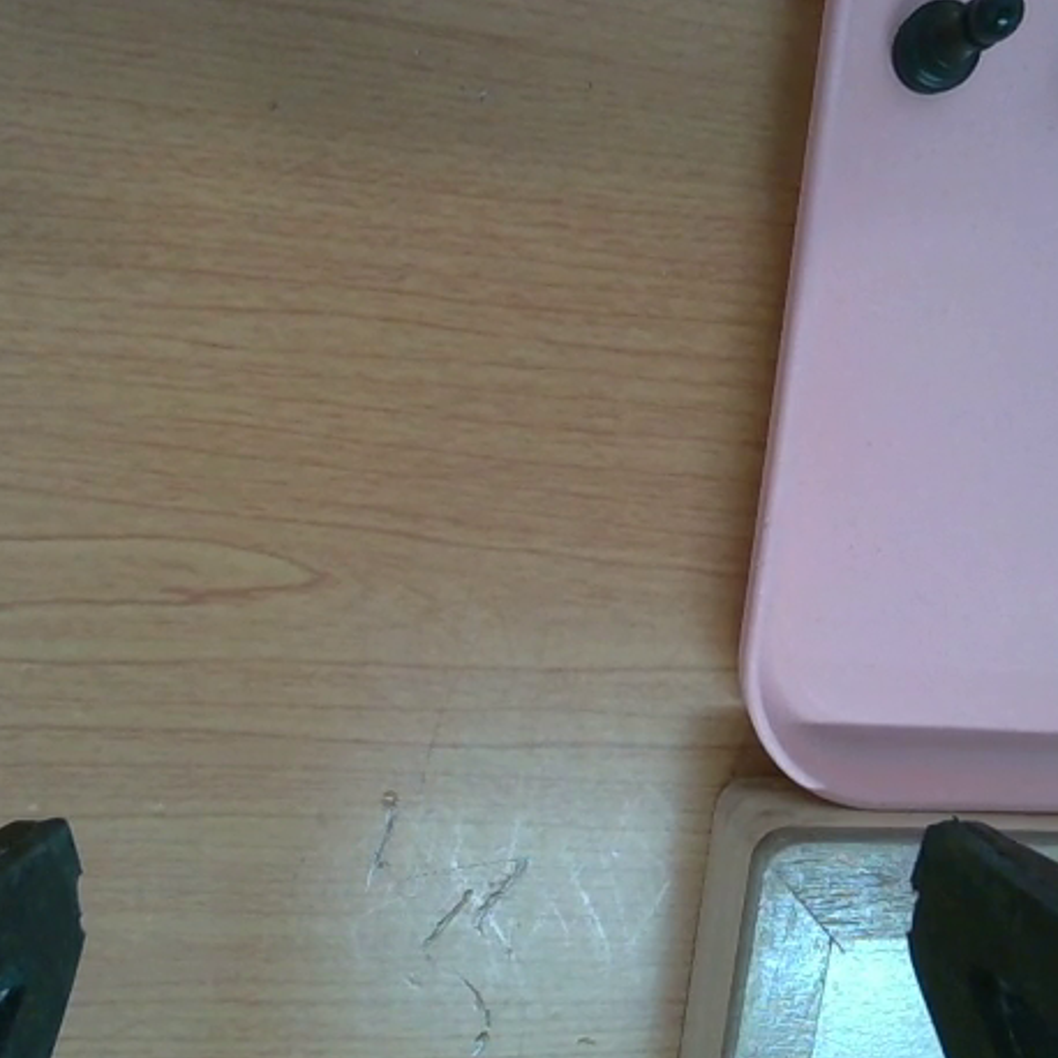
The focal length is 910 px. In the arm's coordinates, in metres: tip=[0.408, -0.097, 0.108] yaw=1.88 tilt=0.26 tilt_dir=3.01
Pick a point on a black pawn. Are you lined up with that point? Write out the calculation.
Black pawn: at (943, 40)
Going straight down, the gripper lands at: (445, 631)
Gap right in the picture ≈ 0.090 m
Gap up in the picture ≈ 0.111 m
Picture right, in the arm's axes = (cos(yaw), sin(yaw)) = (cos(1.88), sin(1.88)) = (-0.304, 0.953)
Picture up, in the arm's axes = (-sin(yaw), cos(yaw)) = (-0.953, -0.304)
Move = gap right * picture right + gap up * picture up = 0.090 * (-0.304, 0.953) + 0.111 * (-0.953, -0.304) = (-0.133, 0.052) m
Target = tip + move = (0.408, -0.097) + (-0.133, 0.052) = (0.275, -0.045) m
Distance to move = sqrt((-0.133)^2 + 0.052^2) = 0.143 m
Lined up (within 0.02 m)? 0.143 >= 0.02, so no
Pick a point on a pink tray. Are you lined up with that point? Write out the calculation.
Pink tray: at (994, 604)
Going straight down, the gripper lands at: (445, 631)
Gap right in the picture ≈ 0.120 m
Gap up in the picture ≈ 0.003 m
Picture right, in the arm's axes = (cos(yaw), sin(yaw)) = (cos(1.88), sin(1.88)) = (-0.304, 0.953)
Picture up, in the arm's axes = (-sin(yaw), cos(yaw)) = (-0.953, -0.304)
Move = gap right * picture right + gap up * picture up = 0.120 * (-0.304, 0.953) + 0.003 * (-0.953, -0.304) = (-0.039, 0.113) m
Target = tip + move = (0.408, -0.097) + (-0.039, 0.113) = (0.369, 0.016) m
Distance to move = sqrt((-0.039)^2 + 0.113^2) = 0.120 m
Lined up (within 0.02 m)? 0.120 >= 0.02, so no
